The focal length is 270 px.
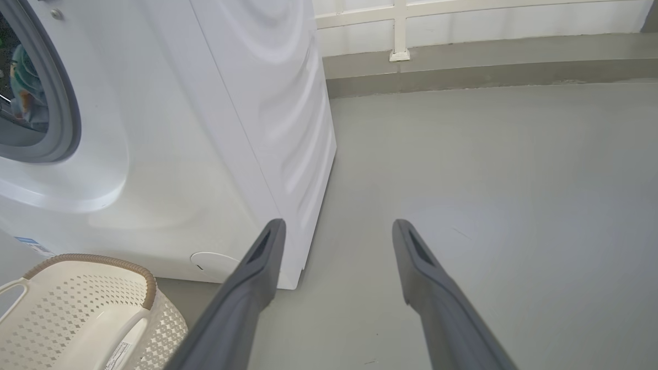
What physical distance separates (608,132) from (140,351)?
0.968m

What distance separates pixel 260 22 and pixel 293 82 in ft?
0.359

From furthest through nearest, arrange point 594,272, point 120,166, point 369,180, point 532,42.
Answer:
point 532,42 → point 369,180 → point 594,272 → point 120,166

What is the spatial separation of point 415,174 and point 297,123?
31.3cm

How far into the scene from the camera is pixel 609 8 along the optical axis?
2.633 ft

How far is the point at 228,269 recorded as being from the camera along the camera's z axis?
1.373 feet

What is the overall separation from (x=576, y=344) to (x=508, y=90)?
707 millimetres

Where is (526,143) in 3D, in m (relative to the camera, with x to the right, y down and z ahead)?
(0.462, -0.098, 0.616)

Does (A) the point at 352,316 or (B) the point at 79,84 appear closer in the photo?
(B) the point at 79,84

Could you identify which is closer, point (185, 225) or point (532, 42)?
point (185, 225)

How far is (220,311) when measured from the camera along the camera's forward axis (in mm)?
62

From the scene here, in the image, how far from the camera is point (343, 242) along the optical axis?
1.675 ft

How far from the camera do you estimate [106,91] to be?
236 mm

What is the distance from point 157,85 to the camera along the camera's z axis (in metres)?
0.205

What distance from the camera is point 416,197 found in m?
0.558

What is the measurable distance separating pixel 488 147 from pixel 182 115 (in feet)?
2.105

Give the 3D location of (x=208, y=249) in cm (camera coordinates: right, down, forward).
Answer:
(-17.1, 9.2, 38.5)

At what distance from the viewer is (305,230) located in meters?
0.474

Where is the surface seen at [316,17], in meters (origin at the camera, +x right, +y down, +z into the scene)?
(-0.038, -0.544, 0.866)

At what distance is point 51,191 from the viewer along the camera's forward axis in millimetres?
379

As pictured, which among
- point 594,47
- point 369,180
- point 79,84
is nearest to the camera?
point 79,84

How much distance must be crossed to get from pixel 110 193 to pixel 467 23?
1.102 metres

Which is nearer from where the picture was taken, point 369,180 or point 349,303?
point 349,303
